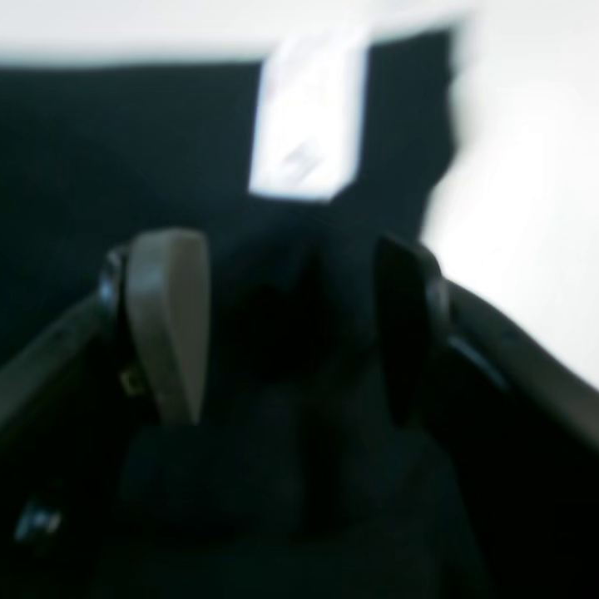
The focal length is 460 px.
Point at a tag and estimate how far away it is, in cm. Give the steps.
Location: (312, 84)
Opposite edges: (257, 107), (362, 117)
Span in pixels = √((362 − 257)² + (117 − 107)²) = 105 px
Real span ≈ 4.3 cm
Depth = focal length × real span / span in pixels = 460 × 4.3 / 105 = 18.8 cm
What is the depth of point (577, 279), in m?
0.20
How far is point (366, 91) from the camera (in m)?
0.19
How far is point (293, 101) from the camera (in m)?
0.18
